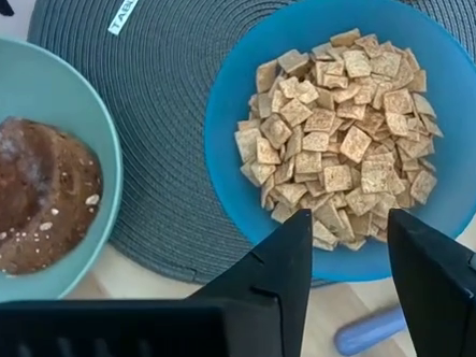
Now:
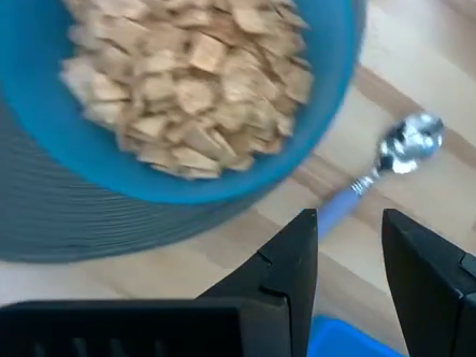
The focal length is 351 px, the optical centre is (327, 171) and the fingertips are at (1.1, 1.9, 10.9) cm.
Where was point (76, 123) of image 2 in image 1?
[235, 172]
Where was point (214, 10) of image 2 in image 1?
[369, 107]
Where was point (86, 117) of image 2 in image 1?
[242, 171]
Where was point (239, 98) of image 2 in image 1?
[372, 189]
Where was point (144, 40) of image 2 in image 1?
[307, 121]
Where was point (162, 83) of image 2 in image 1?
[313, 160]
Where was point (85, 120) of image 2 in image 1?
[241, 173]
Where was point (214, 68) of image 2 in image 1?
[358, 158]
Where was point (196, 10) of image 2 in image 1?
[354, 105]
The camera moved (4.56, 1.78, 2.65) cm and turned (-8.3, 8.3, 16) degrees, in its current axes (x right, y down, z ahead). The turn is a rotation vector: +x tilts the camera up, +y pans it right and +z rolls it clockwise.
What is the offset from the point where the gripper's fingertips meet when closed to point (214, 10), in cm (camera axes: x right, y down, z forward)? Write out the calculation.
Same point in image 1: (369, 107)
Lens distortion: small
Without the rotation = (369, 107) rotated by (8.3, -8.3, -16) degrees = (292, 51)
Disparity in x = 292 − 214 = 78 px
Pixels from centre = 292 − 327 = -35 px
Depth = (focal length × move right − pixels from centre × move ahead) / disparity = (351 × 4.56 − (-35) × 2.65) / 78 = (1600.56 − (-92.75)) / 78 = 1693.31 / 78 = 21.7 cm
Right of the camera = (x − centre x) × depth / focal length = (214 − 327) × 21.7 / 351 = -7.0 cm
Down from the camera = (y − centre y) × depth / focal length = (10 − 171) × 21.7 / 351 = -10.0 cm
From the fingertips = (right, down, depth) − fingertips = (-7.0, -10.0, 21.7) − (1.1, 1.9, 10.9) = (-8.1, -11.9, 10.8) cm
If I closed now, would that point be between the fingertips? no
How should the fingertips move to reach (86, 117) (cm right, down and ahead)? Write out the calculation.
Same point in image 1: (242, 171)
Lens distortion: small
Without the rotation = (242, 171) rotated by (8.3, -8.3, -16) degrees = (182, 151)
Disparity in x = 182 − 86 = 96 px
Pixels from centre = 182 − 327 = -145 px
Depth = (focal length × move right − pixels from centre × move ahead) / disparity = (351 × 4.56 − (-145) × 2.65) / 96 = (1600.56 − (-384.25)) / 96 = 1984.81 / 96 = 20.7 cm
Right of the camera ≈ -14.4 cm
Down from the camera ≈ -3.2 cm
From the fingertips = (right, down, depth) − fingertips = (-14.4, -3.2, 20.7) − (1.1, 1.9, 10.9) = (-15.5, -5.1, 9.8) cm
If I closed now, would that point be between the fingertips? no
